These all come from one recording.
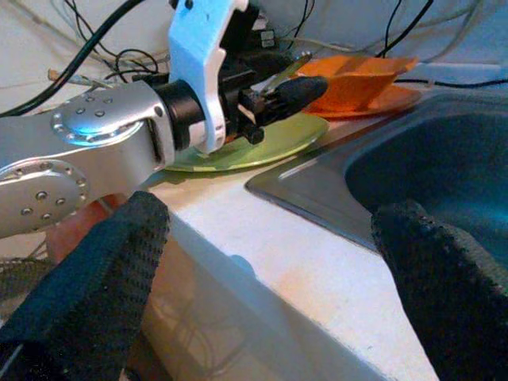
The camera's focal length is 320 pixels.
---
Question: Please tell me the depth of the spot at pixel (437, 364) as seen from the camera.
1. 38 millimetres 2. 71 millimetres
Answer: 2

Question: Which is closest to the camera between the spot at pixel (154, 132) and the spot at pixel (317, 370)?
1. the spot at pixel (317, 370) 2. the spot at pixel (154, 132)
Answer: 1

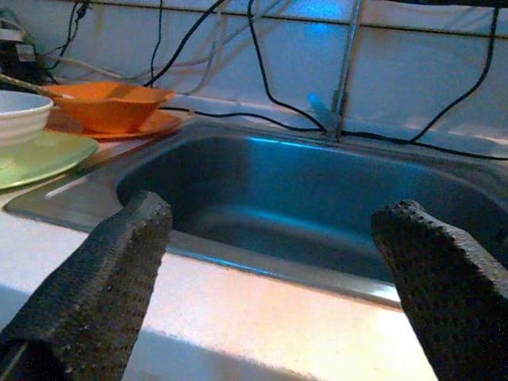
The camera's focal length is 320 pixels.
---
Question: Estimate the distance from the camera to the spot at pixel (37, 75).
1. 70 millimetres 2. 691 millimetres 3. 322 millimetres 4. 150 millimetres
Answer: 2

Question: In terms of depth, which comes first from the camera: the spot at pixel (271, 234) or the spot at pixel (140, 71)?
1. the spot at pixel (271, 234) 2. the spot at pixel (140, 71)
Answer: 1

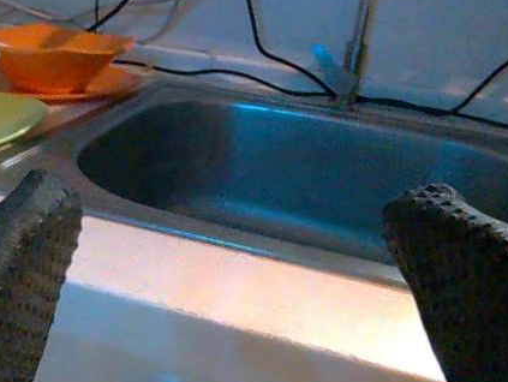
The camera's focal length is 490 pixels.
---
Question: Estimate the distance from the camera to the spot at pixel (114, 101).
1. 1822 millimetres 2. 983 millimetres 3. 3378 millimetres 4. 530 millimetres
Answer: 4

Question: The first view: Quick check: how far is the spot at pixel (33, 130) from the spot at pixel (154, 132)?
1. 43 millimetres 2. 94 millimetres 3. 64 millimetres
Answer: 3

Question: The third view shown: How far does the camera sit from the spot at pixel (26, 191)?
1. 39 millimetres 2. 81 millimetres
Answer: 2

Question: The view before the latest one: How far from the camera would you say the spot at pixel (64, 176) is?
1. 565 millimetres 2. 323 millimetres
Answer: 2

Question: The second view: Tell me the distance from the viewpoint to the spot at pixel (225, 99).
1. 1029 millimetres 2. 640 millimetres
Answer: 2

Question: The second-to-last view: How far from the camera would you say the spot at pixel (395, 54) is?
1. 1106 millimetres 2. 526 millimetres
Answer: 2

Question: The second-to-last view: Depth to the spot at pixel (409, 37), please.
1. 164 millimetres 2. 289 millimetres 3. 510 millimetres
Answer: 3

